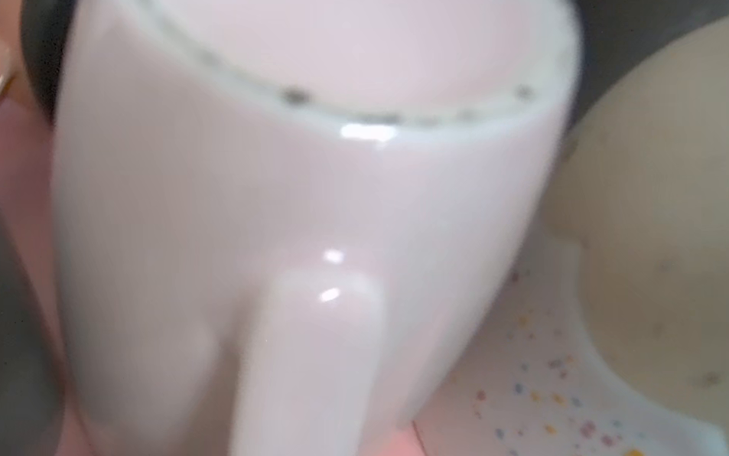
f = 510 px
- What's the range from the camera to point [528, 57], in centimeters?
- 6.2 cm
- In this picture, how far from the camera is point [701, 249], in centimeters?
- 8.4 cm
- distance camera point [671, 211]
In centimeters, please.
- 8.7 cm
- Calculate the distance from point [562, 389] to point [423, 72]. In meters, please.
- 0.066 m
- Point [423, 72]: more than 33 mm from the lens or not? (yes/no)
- yes
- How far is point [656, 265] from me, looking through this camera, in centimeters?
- 8.7 cm
